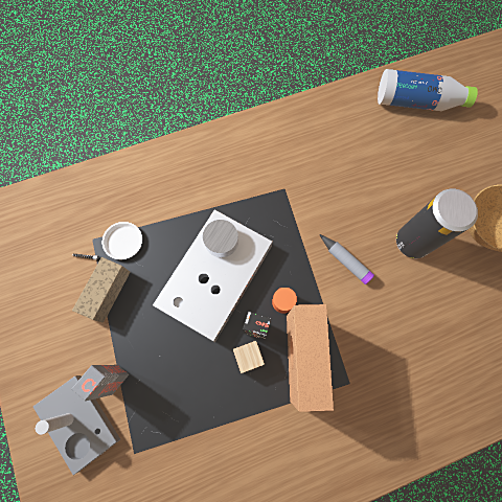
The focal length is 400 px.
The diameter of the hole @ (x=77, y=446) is 30 millimeters.
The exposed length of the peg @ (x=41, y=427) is 63 millimeters.
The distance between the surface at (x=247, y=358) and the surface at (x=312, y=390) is 109 millimeters.
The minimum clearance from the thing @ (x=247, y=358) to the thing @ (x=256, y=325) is 6 millimeters.
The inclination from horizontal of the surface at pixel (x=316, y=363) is 0°.
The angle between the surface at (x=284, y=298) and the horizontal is 0°.
